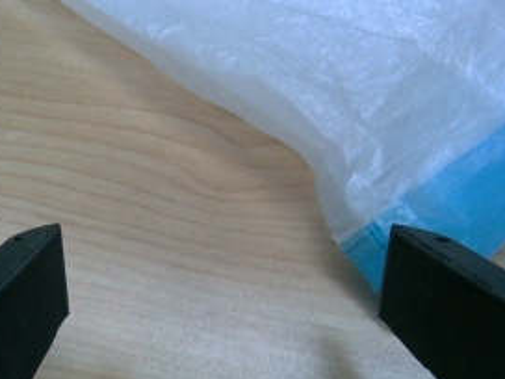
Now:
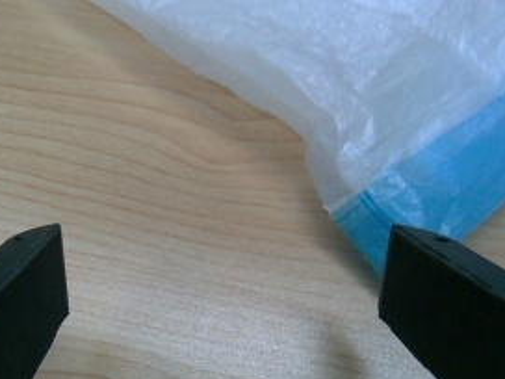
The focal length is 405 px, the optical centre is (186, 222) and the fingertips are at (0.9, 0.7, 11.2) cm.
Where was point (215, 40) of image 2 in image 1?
[222, 68]
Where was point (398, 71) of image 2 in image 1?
[405, 98]
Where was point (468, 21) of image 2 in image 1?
[476, 45]
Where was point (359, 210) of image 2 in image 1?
[367, 242]
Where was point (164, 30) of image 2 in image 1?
[171, 58]
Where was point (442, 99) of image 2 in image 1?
[451, 126]
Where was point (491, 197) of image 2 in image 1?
[503, 228]
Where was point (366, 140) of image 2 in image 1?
[374, 170]
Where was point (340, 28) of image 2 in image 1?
[347, 54]
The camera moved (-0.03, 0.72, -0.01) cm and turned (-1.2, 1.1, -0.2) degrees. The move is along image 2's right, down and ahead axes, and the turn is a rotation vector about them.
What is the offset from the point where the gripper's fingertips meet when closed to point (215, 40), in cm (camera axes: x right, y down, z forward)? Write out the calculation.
In image 1: (222, 68)
Lens distortion: small
Without the rotation = (222, 68) rotated by (1.2, -1.1, 0.2) degrees = (215, 59)
Shift in y = 59 − 40 = 19 px
Pixels from centre = 59 − 222 = -163 px
Depth = (focal length × move down − pixels from centre × move ahead) / shift = (405 × 0.72 − (-163) × (-0.01)) / 19 = (291.6 − 1.63) / 19 = 289.97 / 19 = 15.3 cm
Right of the camera = (x − centre x) × depth / focal length = (215 − 186) × 15.3 / 405 = 1.1 cm
Down from the camera = (y − centre y) × depth / focal length = (40 − 222) × 15.3 / 405 = -6.9 cm
Offset = (right, down, depth) − fingertips = (1.1, -6.9, 15.3) − (0.9, 0.7, 11.2) = (0.2, -7.6, 4.1) cm
If I closed now, would that point be between the fingertips? no
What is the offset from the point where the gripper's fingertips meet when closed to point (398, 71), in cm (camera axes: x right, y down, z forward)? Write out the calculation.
In image 1: (405, 98)
Lens distortion: small
Without the rotation = (405, 98) rotated by (1.2, -1.1, 0.2) degrees = (397, 91)
Shift in y = 91 − 71 = 20 px
Pixels from centre = 91 − 222 = -131 px
Depth = (focal length × move down − pixels from centre × move ahead) / shift = (405 × 0.72 − (-131) × (-0.01)) / 20 = (291.6 − 1.31) / 20 = 290.29 / 20 = 14.5 cm
Right of the camera = (x − centre x) × depth / focal length = (398 − 186) × 14.5 / 405 = 7.6 cm
Down from the camera = (y − centre y) × depth / focal length = (71 − 222) × 14.5 / 405 = -5.4 cm
Offset = (right, down, depth) − fingertips = (7.6, -5.4, 14.5) − (0.9, 0.7, 11.2) = (6.7, -6.1, 3.3) cm
If I closed now, would that point be between the fingertips? no
